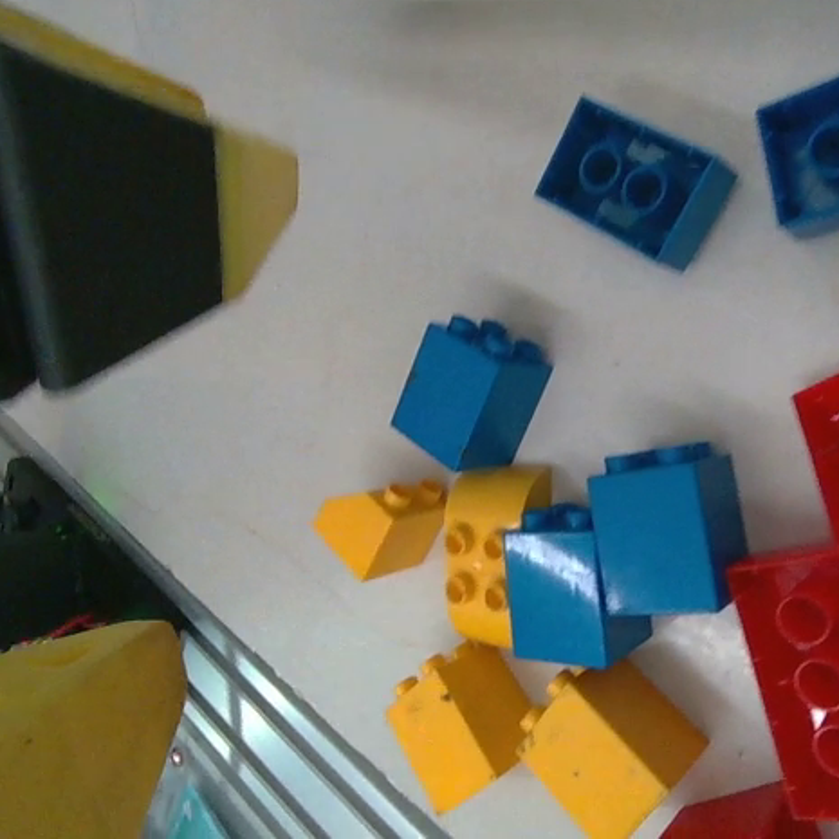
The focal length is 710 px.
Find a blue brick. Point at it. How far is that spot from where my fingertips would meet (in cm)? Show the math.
Where the fingertips would meet: at (533, 659), depth ≈ 9.4 cm
Blue brick: at (648, 188), depth ≈ 20.1 cm
Forward = object depth - fingertip depth = 20.1 - 9.4 = 10.7 cm
Right of the fingertips ≈ 3.4 cm
Down from the fingertips ≈ -9.5 cm
Total distance = √(forward² + right² + down²) = √(10.7² + 3.4² + (-9.5)²) = 14.7 cm
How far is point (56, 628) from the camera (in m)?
0.39
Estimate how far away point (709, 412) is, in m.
0.21
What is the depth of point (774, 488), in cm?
19.9
